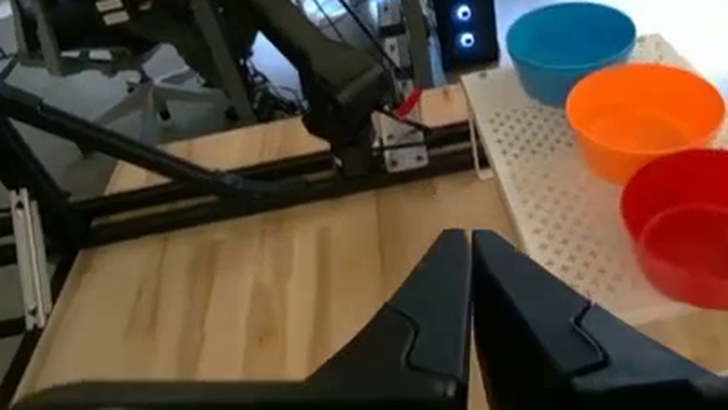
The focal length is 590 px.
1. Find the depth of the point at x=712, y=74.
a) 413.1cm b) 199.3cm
b) 199.3cm
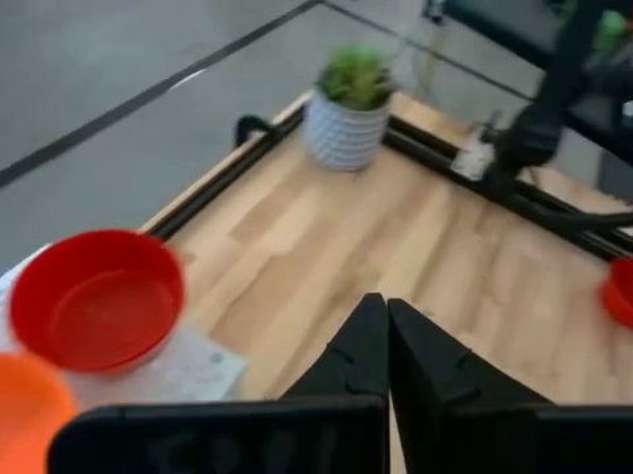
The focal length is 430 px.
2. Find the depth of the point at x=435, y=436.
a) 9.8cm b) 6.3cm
b) 6.3cm
